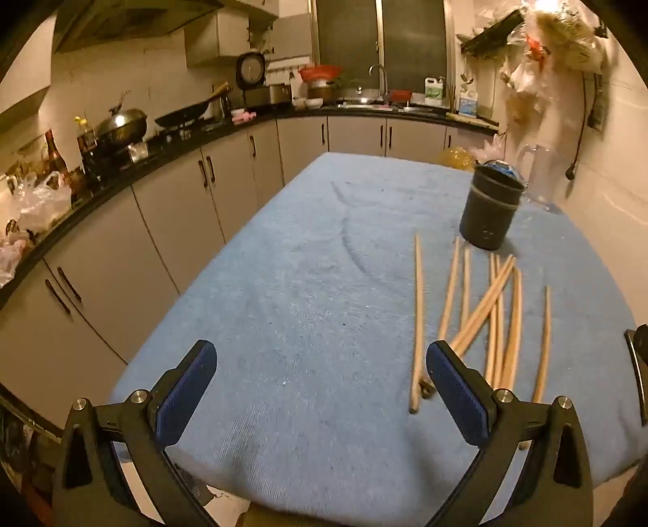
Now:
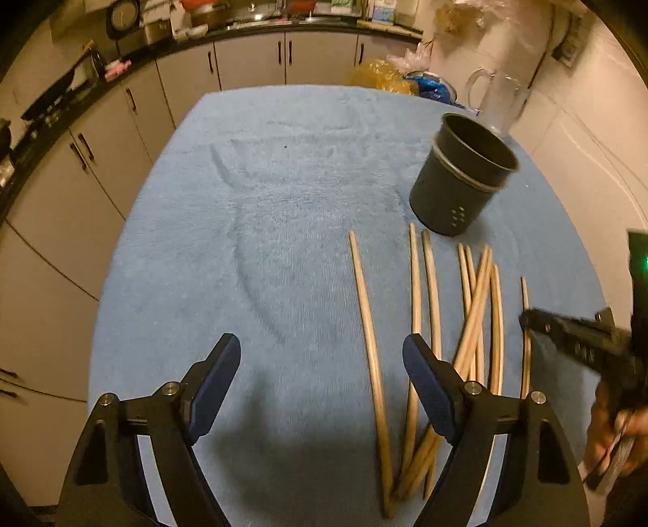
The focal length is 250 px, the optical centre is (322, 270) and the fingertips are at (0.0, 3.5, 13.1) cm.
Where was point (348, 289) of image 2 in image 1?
[410, 258]
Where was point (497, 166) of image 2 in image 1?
[513, 189]
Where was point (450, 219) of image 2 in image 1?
[482, 233]
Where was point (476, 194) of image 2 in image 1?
[499, 211]
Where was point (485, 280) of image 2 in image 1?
[506, 270]
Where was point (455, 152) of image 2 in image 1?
[484, 186]
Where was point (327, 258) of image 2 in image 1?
[400, 243]
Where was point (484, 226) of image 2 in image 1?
[516, 251]
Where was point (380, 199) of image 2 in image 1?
[440, 224]
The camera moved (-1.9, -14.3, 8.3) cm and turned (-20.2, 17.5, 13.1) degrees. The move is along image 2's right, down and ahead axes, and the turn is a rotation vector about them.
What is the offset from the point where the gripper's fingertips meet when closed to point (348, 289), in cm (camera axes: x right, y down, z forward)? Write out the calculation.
Same point in image 1: (410, 258)
Lens distortion: small
Corrected for the turn = (410, 258) rotated by (20.2, -17.5, -13.1) degrees = (319, 155)
Parallax in y = 155 - 289 = -134 px
Pixels from centre = 155 - 270 = -115 px
Depth = (focal length * move down - pixels from centre * move ahead) / parallax = (250 * (-14.3) - (-115) * 8.3) / (-134) = (-3575 - (-954.5)) / (-134) = -2620.5 / (-134) = 19.6 cm
Right of the camera = (x - centre x) * depth / focal length = (348 - 322) * 19.6 / 250 = 2.0 cm
Down from the camera = (y - centre y) * depth / focal length = (289 - 270) * 19.6 / 250 = 1.5 cm
From the fingertips = (right, down, depth) - fingertips = (2.0, 1.5, 19.6) - (0.0, 3.5, 13.1) = (2.0, -2.0, 6.5) cm
Between the fingers? no
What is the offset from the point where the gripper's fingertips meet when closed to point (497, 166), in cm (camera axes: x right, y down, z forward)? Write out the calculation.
Same point in image 1: (513, 189)
Lens distortion: too large to triangulate
Depth: about 13.4 cm
Right of the camera: about 12.6 cm
Down from the camera: about -7.5 cm
From the fingertips = (right, down, depth) - fingertips = (12.6, -7.5, 13.4) - (0.0, 3.5, 13.1) = (12.6, -11.0, 0.3) cm
Between the fingers? no
